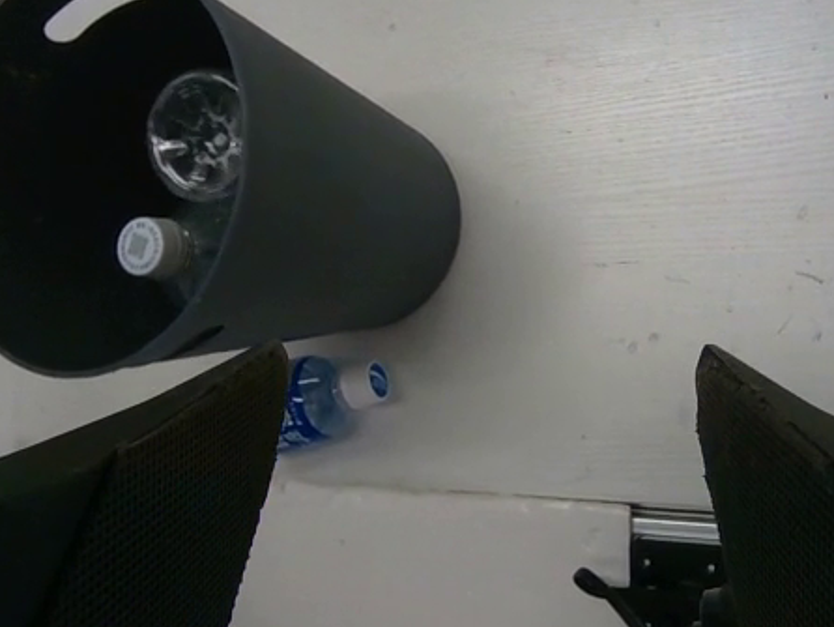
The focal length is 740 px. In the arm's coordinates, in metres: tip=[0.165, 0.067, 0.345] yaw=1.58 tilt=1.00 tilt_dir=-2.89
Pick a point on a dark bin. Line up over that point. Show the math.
Dark bin: at (339, 242)
Spot straight below the gripper: (695, 340)
Error right in the image ≈ -0.154 m
Error up in the image ≈ 0.049 m
Image right, in the arm's axes = (cos(yaw), sin(yaw)) = (cos(1.58), sin(1.58)) = (-0.009, 1.000)
Image up, in the arm's axes = (-sin(yaw), cos(yaw)) = (-1.000, -0.009)
Move = error right × image right + error up × image up = -0.154 × (-0.009, 1.000) + 0.049 × (-1.000, -0.009) = (-0.048, -0.154) m
Target = tip + move = (0.165, 0.067) + (-0.048, -0.154) = (0.117, -0.087) m
Distance to move = √((-0.048)² + (-0.154)²) = 0.161 m
Lined up before moving (within 0.02 m)? 0.161 ≥ 0.02, so no
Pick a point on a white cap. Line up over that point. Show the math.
White cap: at (152, 242)
Spot straight below the gripper: (695, 340)
Error right in the image ≈ -0.238 m
Error up in the image ≈ 0.048 m
Image right, in the arm's axes = (cos(yaw), sin(yaw)) = (cos(1.58), sin(1.58)) = (-0.009, 1.000)
Image up, in the arm's axes = (-sin(yaw), cos(yaw)) = (-1.000, -0.009)
Move = error right × image right + error up × image up = -0.238 × (-0.009, 1.000) + 0.048 × (-1.000, -0.009) = (-0.046, -0.238) m
Target = tip + move = (0.165, 0.067) + (-0.046, -0.238) = (0.119, -0.171) m
Distance to move = √((-0.046)² + (-0.238)²) = 0.242 m
Lined up before moving (within 0.02 m)? 0.242 ≥ 0.02, so no
